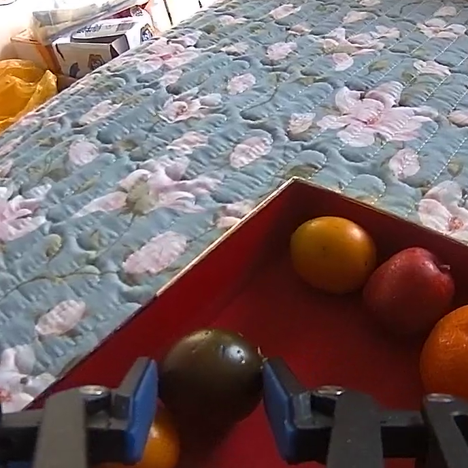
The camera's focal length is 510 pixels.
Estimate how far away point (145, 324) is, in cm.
19.4
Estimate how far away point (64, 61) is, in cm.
107.8
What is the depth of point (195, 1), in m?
1.329
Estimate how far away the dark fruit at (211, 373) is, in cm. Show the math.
Real span ≈ 2.7 cm
Endpoints: (211, 329), (211, 429)
Span in pixels = 429 - 329 = 100 px
Distance = focal length · real span / span in pixels = 510 · 2.7 / 100 = 13.8 cm
